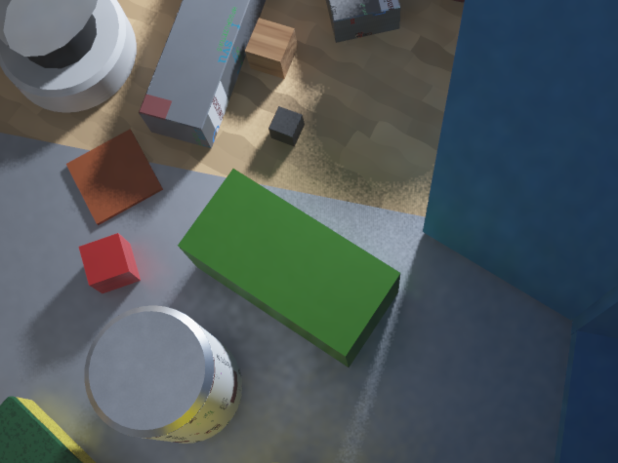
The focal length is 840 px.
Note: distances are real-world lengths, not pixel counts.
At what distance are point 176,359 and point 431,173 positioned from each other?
0.782 ft

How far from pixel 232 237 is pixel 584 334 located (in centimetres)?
23.5

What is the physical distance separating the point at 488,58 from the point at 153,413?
26.4 cm

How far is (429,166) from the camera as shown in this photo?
60.5 cm

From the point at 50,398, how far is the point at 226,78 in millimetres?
256

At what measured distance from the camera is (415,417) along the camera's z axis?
55.6 centimetres

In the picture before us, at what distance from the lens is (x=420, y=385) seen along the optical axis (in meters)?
0.561

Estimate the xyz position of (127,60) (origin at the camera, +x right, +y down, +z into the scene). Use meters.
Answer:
(-0.135, -0.127, 0.629)

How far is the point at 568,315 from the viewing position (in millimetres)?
555

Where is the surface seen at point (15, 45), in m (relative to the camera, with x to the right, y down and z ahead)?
(-0.183, -0.116, 0.528)

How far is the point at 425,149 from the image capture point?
0.609m

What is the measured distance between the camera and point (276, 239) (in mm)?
535

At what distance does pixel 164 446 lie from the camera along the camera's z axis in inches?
22.20

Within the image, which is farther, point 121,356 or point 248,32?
point 248,32

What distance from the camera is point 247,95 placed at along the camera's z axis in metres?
0.632
